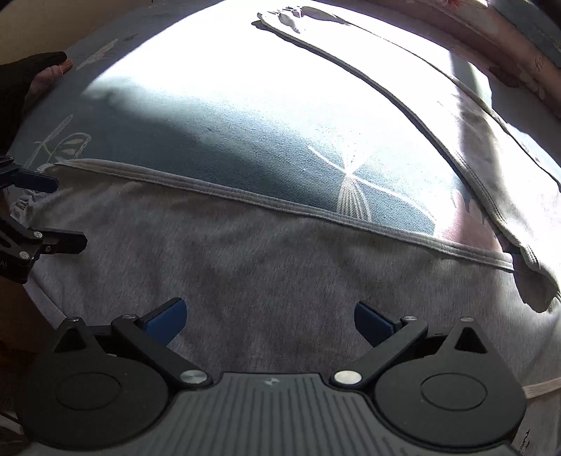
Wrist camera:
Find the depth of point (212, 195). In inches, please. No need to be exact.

~8 in.

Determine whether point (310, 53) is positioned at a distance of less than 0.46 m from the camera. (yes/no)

Yes.

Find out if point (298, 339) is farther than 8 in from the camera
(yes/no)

No.

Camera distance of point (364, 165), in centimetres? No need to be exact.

~23 cm.

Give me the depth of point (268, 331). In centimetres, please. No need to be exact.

~17 cm.

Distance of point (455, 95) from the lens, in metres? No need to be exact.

~0.29 m.

